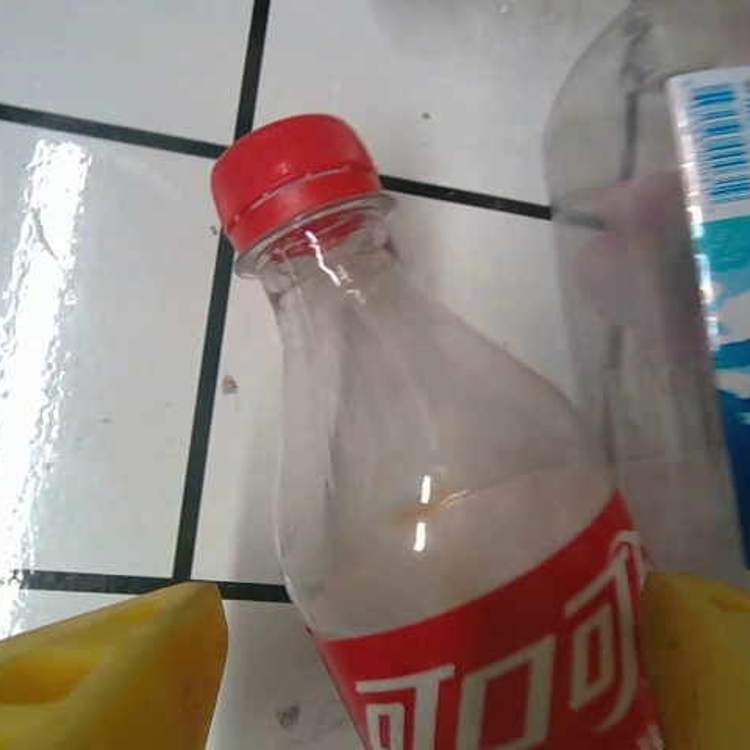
If the red cap near <307, 163> were pushed straight toward the red-labelled bottle near <463, 555>, which way would it move from the camera's view, left or right?
(a) left
(b) right
Answer: (b) right
Scanning upward from the bottom edge of the image, which of the red-labelled bottle near <463, 555> or the red cap near <307, 163> do you hit first?
(a) the red-labelled bottle
(b) the red cap
Answer: (a) the red-labelled bottle
To wedge a folded napkin into the gap between the red cap near <307, 163> and the red-labelled bottle near <463, 555>, which side of the red cap near <307, 163> should it go against, from the camera's view: left or right?
(a) left
(b) right
Answer: (b) right
